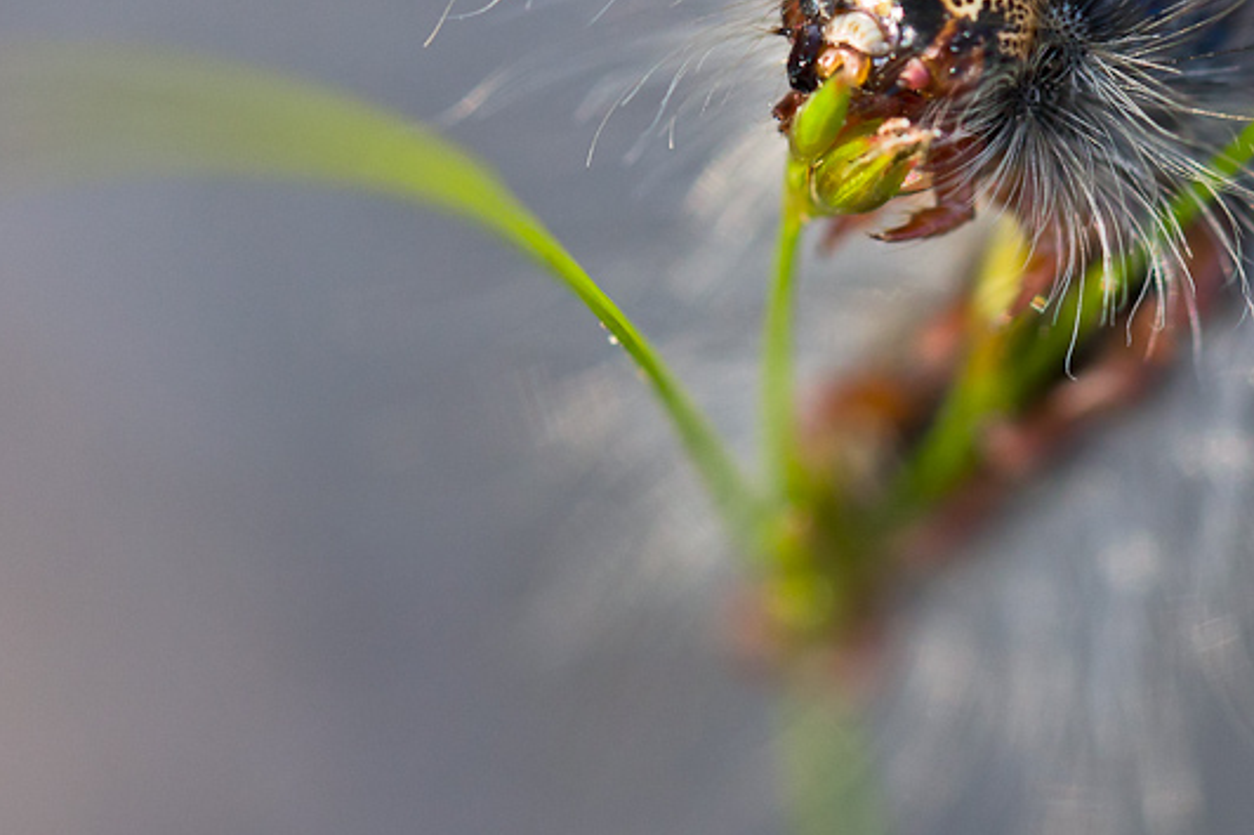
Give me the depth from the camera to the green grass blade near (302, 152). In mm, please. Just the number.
25
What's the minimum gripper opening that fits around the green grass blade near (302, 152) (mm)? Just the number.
1
